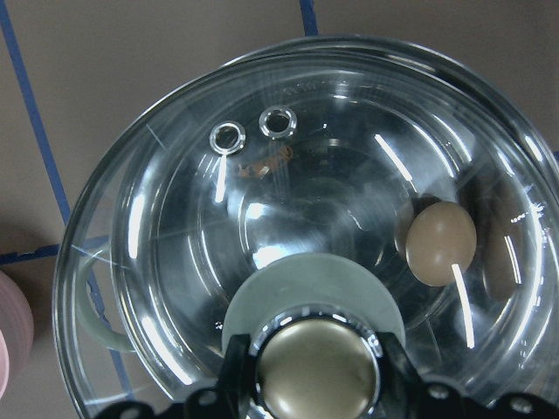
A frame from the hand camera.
Q: is the light-brown egg at (441, 240) thinner than 3 centimeters across
A: No
